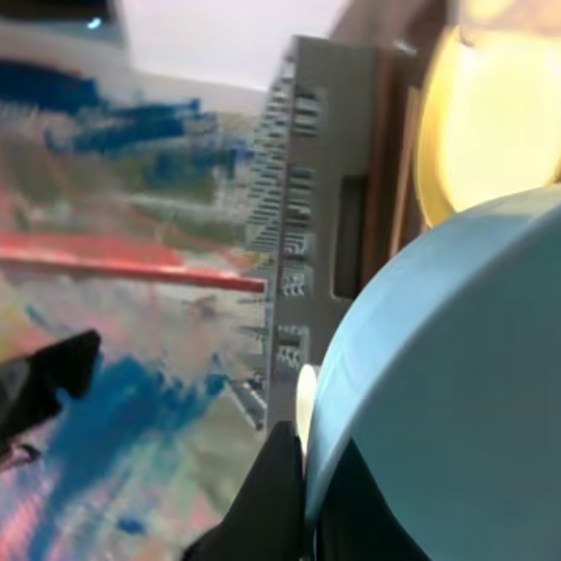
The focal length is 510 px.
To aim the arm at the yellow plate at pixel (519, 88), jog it 14 centimetres right and 5 centimetres up.
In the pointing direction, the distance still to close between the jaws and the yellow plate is 26 centimetres.
